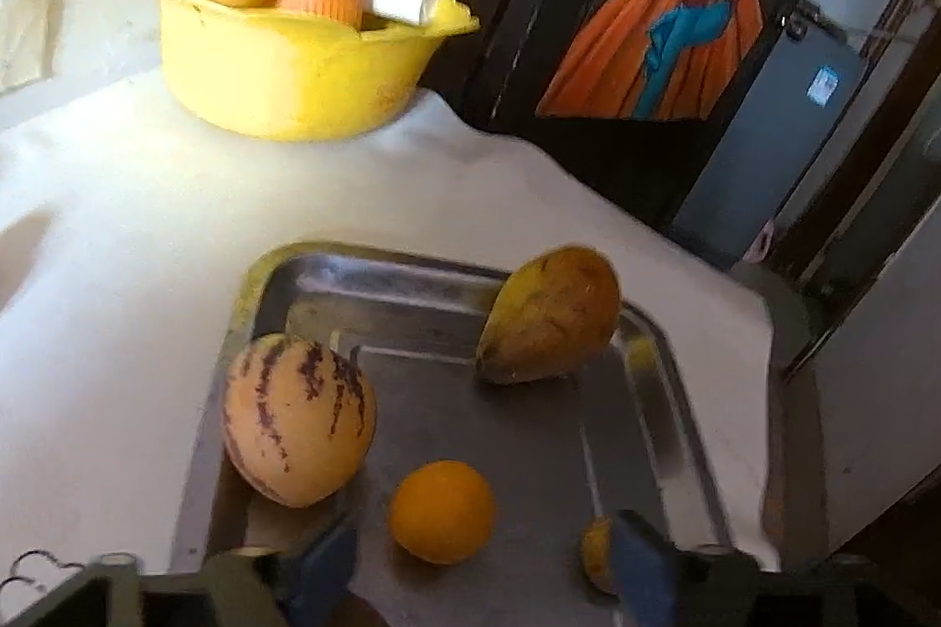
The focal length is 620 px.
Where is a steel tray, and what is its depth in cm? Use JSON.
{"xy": [443, 294], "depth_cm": 29.8}
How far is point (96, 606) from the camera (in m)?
0.080
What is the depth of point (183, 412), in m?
0.213
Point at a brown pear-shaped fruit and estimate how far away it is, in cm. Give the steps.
Location: (552, 315)
Endpoints: (477, 344), (619, 287)
Size in pixels = √((619 - 477)² + (344 - 287)²) = 153 px
Actual size ≈ 6.7 cm
Distance = focal length × actual size / size in pixels = 620 × 6.7 / 153 = 27.2 cm
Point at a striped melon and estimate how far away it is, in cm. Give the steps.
Location: (298, 420)
Endpoints: (268, 499), (320, 343)
Size in pixels = √((320 - 268)² + (499 - 343)²) = 164 px
Actual size ≈ 5.2 cm
Distance = focal length × actual size / size in pixels = 620 × 5.2 / 164 = 19.7 cm
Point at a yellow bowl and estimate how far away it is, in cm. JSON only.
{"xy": [301, 59], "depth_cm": 28.4}
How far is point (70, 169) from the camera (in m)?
0.274
